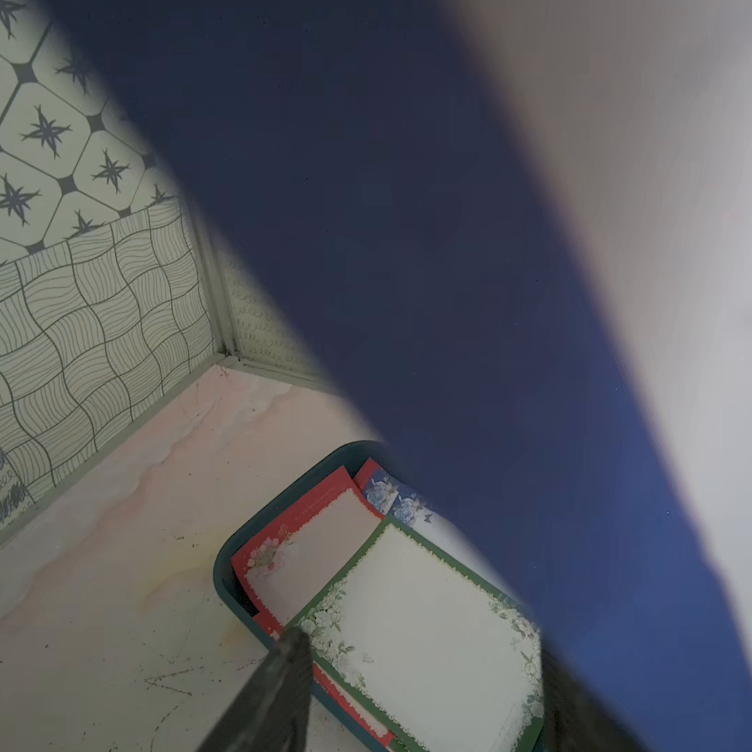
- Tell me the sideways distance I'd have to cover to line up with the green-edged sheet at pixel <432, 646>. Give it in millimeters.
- 7 millimetres to the right
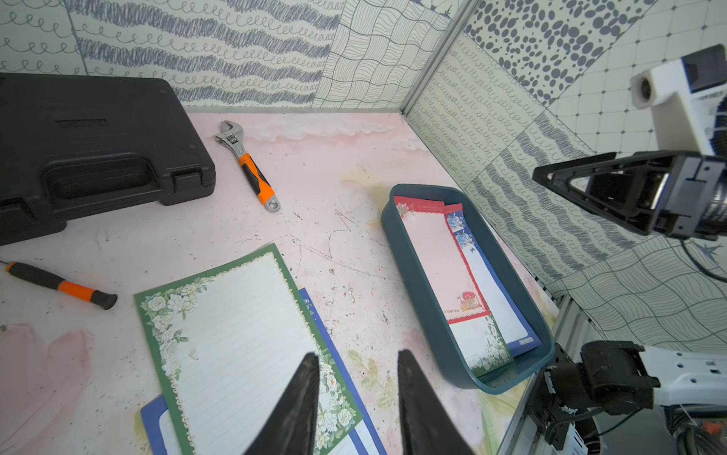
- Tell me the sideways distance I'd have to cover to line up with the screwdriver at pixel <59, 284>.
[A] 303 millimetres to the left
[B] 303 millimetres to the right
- [A] 303 millimetres to the left
